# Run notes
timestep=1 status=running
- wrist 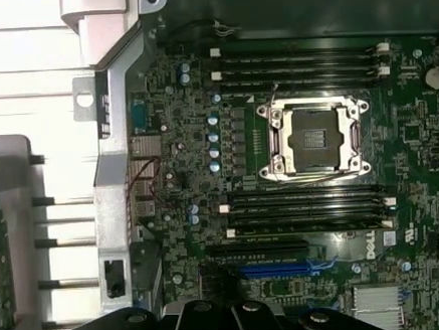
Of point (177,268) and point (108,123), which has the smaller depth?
point (108,123)

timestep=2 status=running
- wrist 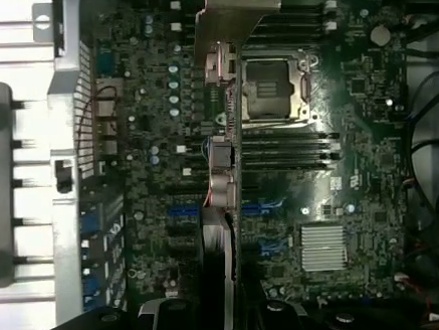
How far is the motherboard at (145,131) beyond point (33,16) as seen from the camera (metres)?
0.141m

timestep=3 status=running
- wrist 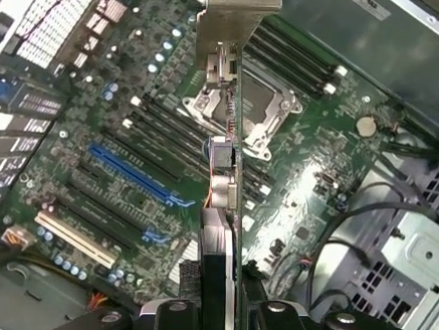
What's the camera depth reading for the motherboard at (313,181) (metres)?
0.398m

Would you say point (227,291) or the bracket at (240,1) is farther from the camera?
point (227,291)

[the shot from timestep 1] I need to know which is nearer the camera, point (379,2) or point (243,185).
point (379,2)

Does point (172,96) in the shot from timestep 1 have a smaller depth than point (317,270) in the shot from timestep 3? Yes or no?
yes

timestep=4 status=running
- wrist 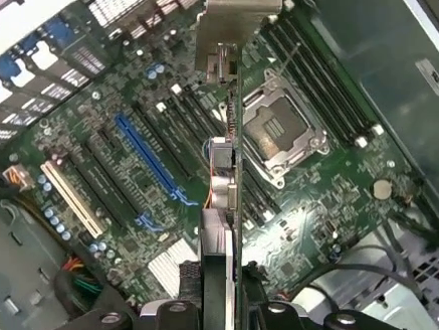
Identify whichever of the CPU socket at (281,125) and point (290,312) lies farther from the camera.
the CPU socket at (281,125)

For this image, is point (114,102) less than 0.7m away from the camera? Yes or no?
yes

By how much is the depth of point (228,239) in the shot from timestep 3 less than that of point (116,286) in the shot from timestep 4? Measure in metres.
0.243m

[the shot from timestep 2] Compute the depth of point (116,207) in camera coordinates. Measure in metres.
0.332m

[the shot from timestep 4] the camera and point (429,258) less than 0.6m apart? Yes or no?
yes

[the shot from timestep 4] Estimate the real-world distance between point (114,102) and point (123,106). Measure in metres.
0.010m

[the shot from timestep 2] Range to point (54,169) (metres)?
0.232m

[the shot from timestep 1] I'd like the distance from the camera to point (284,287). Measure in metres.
0.367m

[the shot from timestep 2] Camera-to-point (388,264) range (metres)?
0.412m

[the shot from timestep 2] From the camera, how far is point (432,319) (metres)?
0.379m

